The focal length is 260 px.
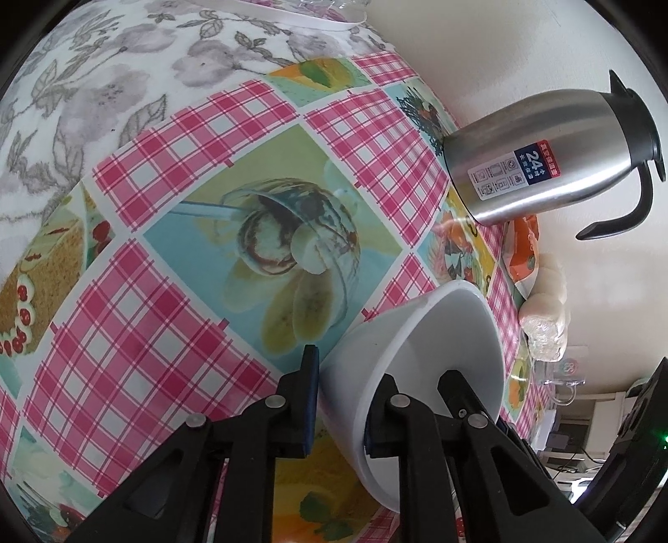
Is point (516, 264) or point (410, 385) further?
point (516, 264)

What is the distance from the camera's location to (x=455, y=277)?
0.212 metres

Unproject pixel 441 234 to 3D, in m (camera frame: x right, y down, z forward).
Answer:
(0.095, -0.046, 0.206)

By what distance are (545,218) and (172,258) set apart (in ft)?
1.683

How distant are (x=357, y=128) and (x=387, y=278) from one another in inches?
4.59

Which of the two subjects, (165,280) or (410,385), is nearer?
(165,280)

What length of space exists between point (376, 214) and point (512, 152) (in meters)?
0.160

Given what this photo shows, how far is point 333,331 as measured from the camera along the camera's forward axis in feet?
0.466

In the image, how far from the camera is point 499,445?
5.2 centimetres

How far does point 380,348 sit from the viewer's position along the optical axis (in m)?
0.085

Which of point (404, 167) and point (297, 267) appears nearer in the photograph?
point (297, 267)

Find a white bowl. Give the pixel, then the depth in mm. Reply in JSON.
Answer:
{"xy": [418, 343], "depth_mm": 147}

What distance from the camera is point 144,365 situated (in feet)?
0.289

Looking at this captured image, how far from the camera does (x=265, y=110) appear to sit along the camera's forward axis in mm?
130

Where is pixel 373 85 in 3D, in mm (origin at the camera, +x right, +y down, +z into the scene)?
(39, -197, 191)

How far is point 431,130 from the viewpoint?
23.6cm

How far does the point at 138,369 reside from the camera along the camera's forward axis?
0.086 metres

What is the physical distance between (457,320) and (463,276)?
0.368ft
